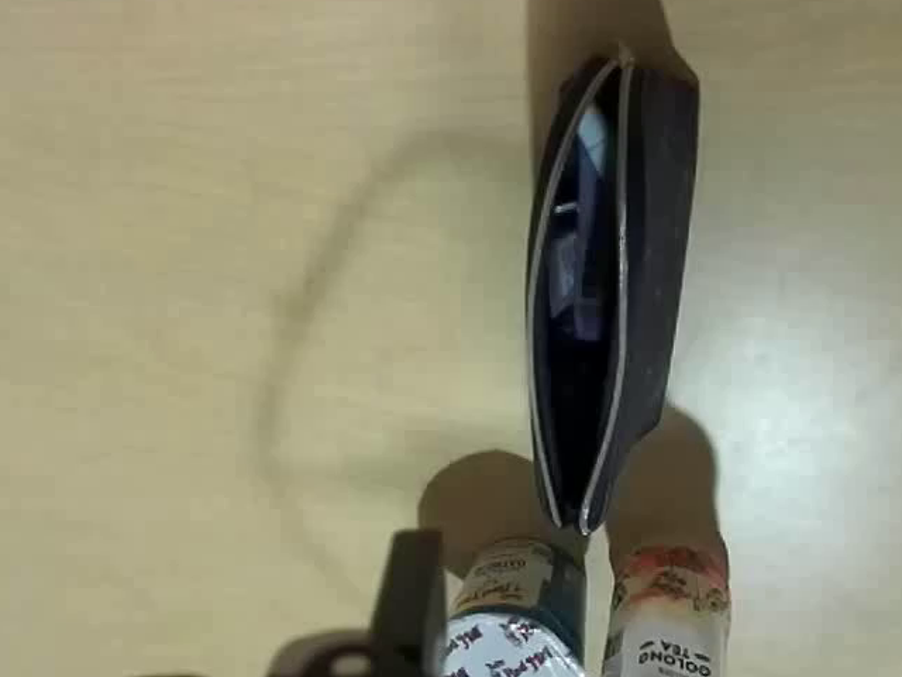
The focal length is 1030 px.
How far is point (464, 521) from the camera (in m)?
0.602
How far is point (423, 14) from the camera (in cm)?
45.3
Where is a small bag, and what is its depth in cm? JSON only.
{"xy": [619, 155], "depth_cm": 38.3}
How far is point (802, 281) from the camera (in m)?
0.490
